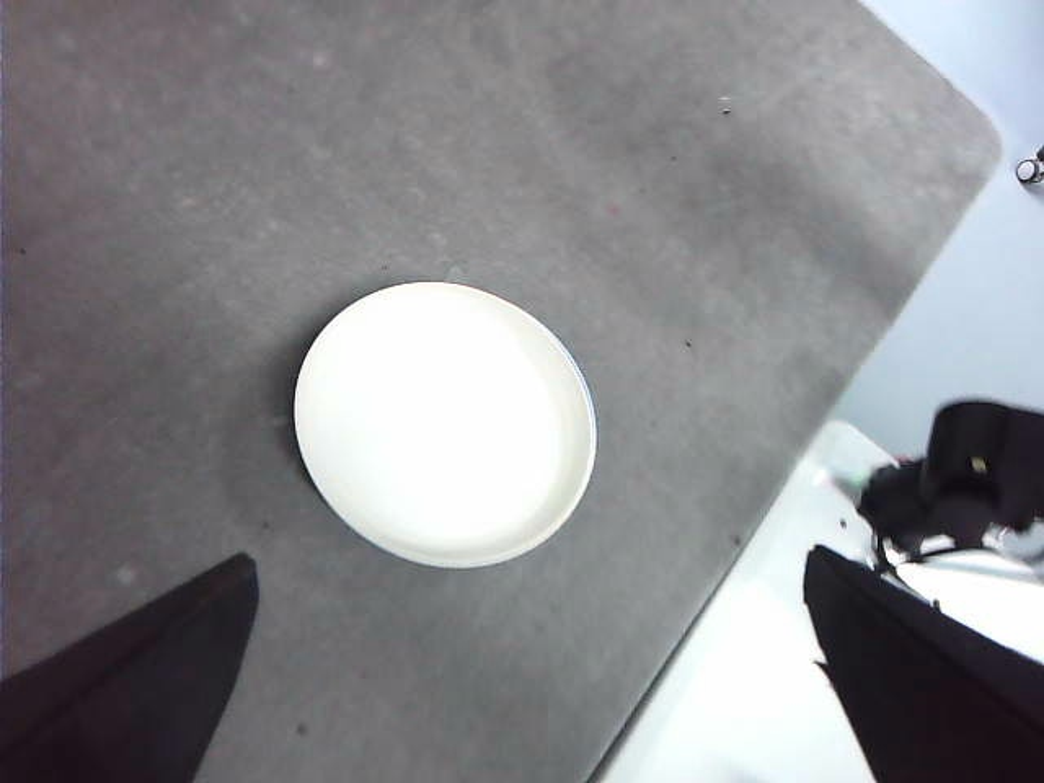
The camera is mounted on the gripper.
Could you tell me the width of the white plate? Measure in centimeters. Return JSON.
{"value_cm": 20.5}
